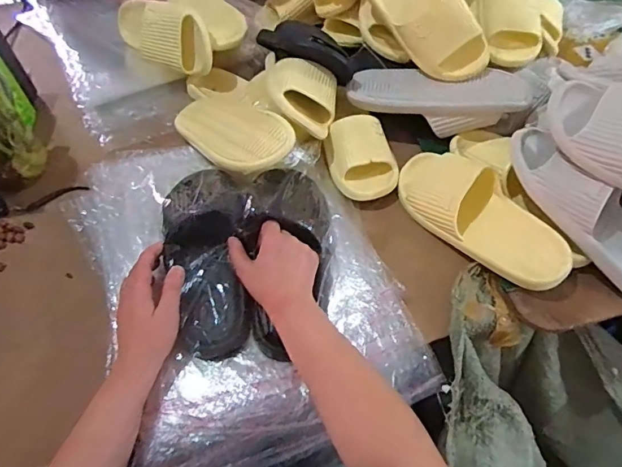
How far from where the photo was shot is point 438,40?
667mm

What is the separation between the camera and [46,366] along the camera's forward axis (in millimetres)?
530

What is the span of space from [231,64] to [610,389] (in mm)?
834

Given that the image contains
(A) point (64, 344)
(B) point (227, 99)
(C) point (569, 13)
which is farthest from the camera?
(C) point (569, 13)

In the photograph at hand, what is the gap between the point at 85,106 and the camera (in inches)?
30.44

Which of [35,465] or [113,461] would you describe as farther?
[35,465]

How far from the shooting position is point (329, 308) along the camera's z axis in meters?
0.544

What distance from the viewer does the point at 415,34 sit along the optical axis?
0.672m

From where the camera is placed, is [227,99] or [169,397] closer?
[169,397]

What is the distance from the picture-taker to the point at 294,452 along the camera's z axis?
20.07 inches

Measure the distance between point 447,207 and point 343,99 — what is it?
9.99 inches

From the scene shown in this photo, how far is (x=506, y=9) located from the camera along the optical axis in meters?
0.711

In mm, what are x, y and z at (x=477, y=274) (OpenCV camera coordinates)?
(224, 55, 579)

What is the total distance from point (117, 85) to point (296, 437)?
2.100 ft

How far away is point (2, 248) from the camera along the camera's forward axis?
0.632 meters

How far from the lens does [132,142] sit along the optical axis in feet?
2.508

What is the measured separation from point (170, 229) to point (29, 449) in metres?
0.278

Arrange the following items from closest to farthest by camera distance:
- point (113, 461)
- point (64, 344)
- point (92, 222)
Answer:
point (113, 461) → point (64, 344) → point (92, 222)

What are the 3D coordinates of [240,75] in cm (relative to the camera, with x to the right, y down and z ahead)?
(-13.0, -29.5, 83.2)

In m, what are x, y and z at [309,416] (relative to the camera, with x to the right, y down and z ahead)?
(-0.001, 0.204, 0.494)

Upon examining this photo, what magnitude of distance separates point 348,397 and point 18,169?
58.4 centimetres

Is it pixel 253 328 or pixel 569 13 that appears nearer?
pixel 253 328

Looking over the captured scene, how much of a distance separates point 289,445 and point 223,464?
7.3 cm
